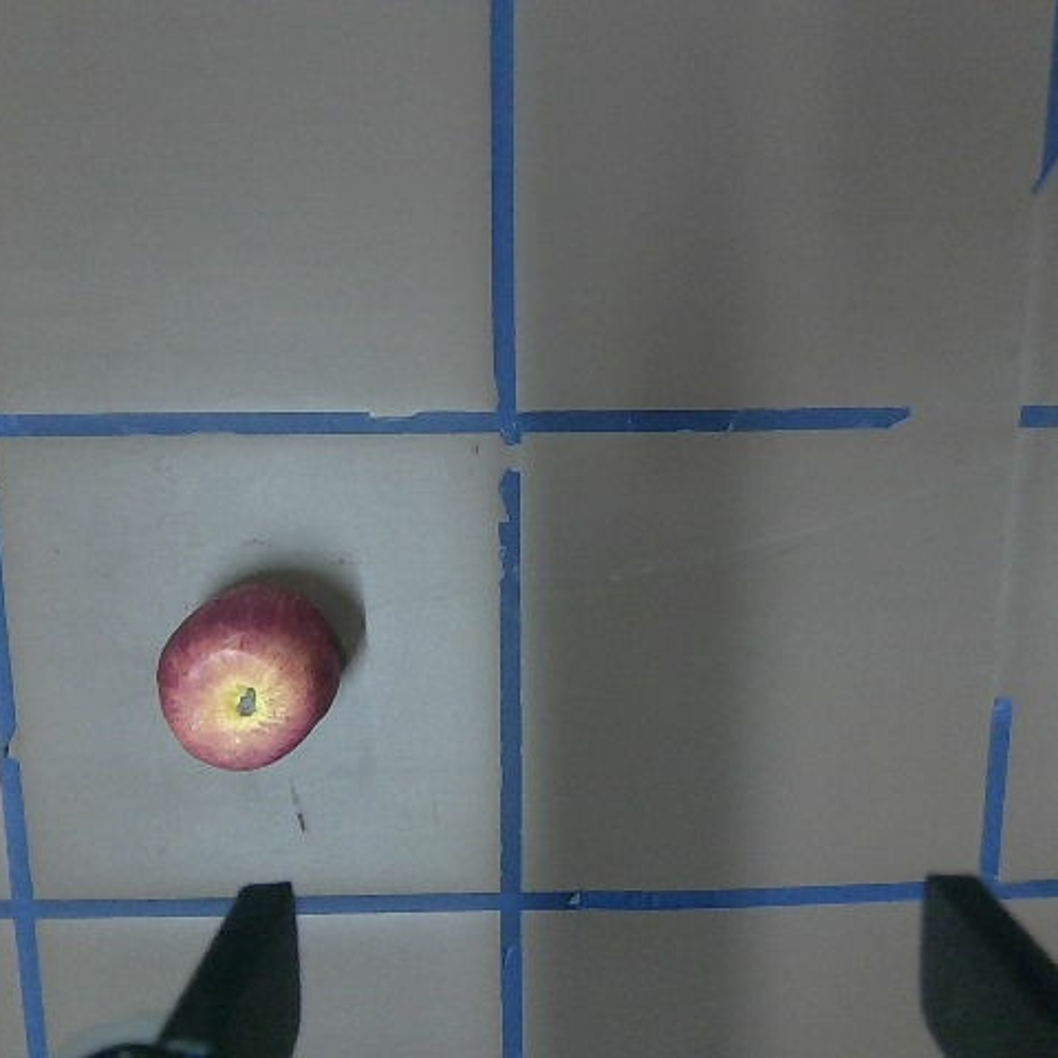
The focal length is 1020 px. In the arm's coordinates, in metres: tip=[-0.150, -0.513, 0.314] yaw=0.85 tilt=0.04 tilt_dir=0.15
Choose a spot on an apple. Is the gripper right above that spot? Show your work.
Apple: at (250, 666)
Spot straight below the gripper: (533, 560)
Gap right in the picture ~ -0.119 m
Gap up in the picture ~ -0.031 m
Picture right, in the arm's axes = (cos(yaw), sin(yaw)) = (cos(0.85), sin(0.85)) = (0.660, 0.751)
Picture up, in the arm's axes = (-sin(yaw), cos(yaw)) = (-0.751, 0.660)
Move = gap right * picture right + gap up * picture up = -0.119 * (0.660, 0.751) + (-0.031) * (-0.751, 0.660) = (-0.055, -0.110) m
New position = tip + move = (-0.150, -0.513) + (-0.055, -0.110) = (-0.205, -0.623) m
Length of the move = sqrt((-0.055)**2 + (-0.110)**2) = 0.123 m
Lined up (within 0.02 m)? 0.123 >= 0.02, so no
